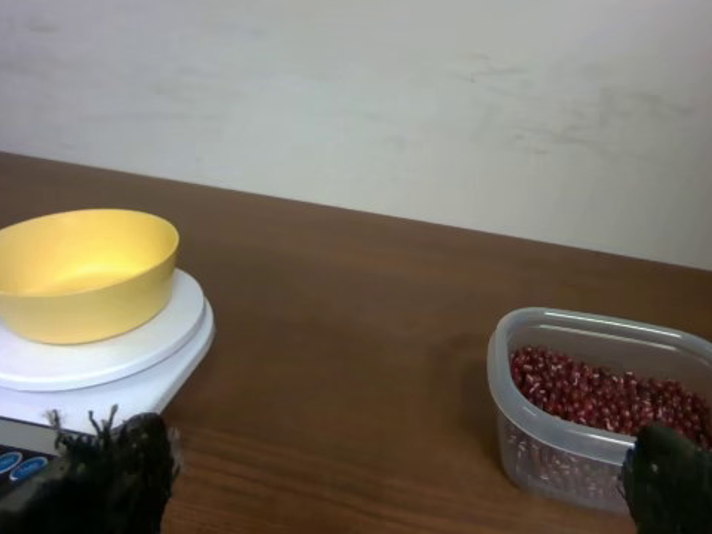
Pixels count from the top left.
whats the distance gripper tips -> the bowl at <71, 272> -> Approx. 36.2 centimeters
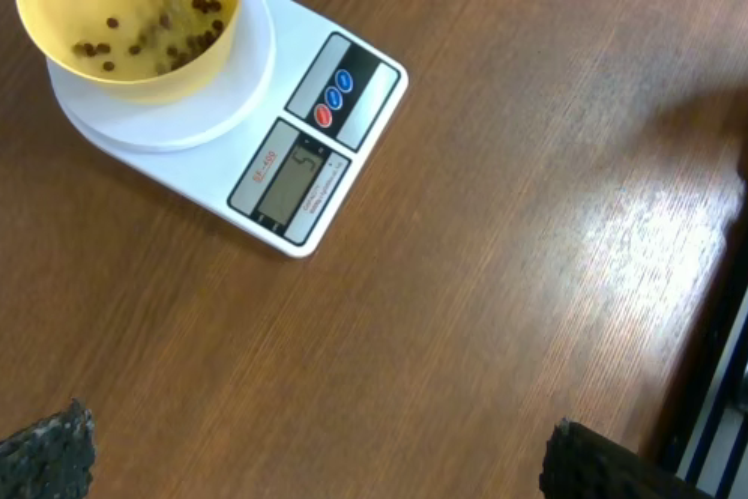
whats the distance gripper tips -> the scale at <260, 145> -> Approx. 24.8 centimeters
